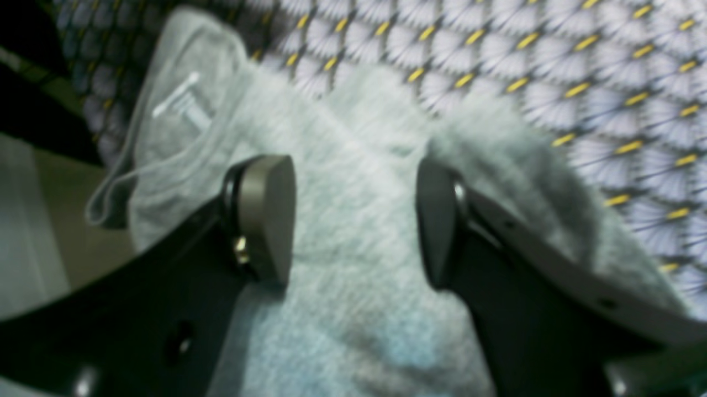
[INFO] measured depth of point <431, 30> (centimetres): 17
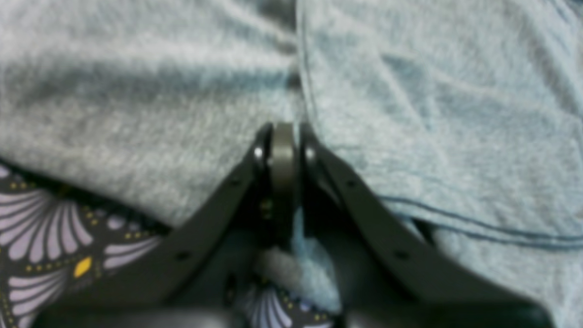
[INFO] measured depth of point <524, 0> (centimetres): 22
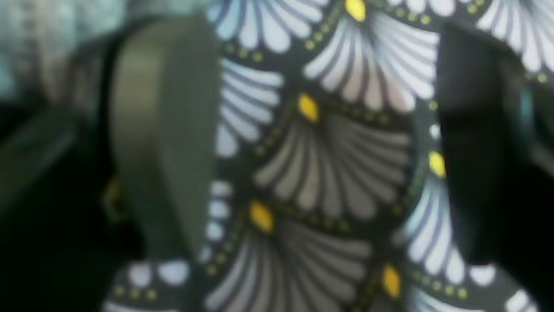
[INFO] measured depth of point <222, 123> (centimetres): 13
